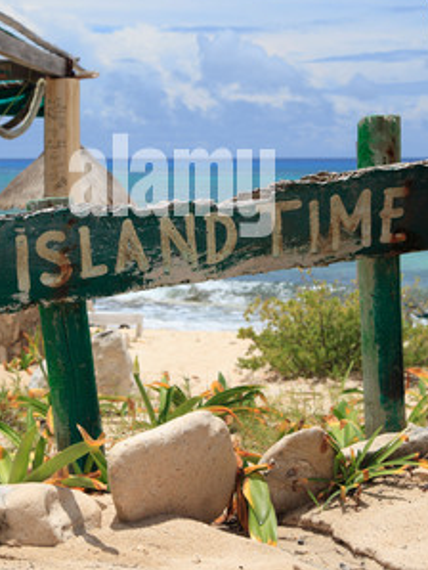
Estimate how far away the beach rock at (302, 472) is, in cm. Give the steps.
Opposite edges: (266, 481), (334, 452)
Physical size ≈ 28.5 cm
Size in pixels = √((334 − 266)² + (481 − 452)²) = 74 px
Focal length ≈ 870 px
Distance from the camera = focal length × physical size / size in pixels = 870 × 28.5 / 74 = 335.1 cm
